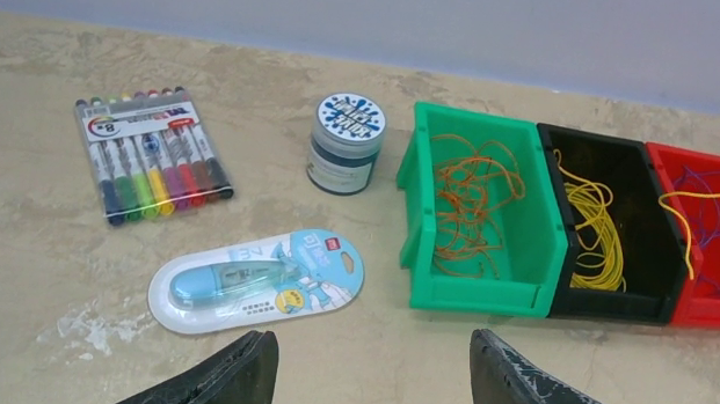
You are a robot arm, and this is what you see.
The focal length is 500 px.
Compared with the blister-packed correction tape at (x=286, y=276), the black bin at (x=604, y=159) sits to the right in the photo.
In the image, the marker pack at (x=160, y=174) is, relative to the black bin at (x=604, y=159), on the left.
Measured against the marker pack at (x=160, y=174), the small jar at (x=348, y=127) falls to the right in the image.
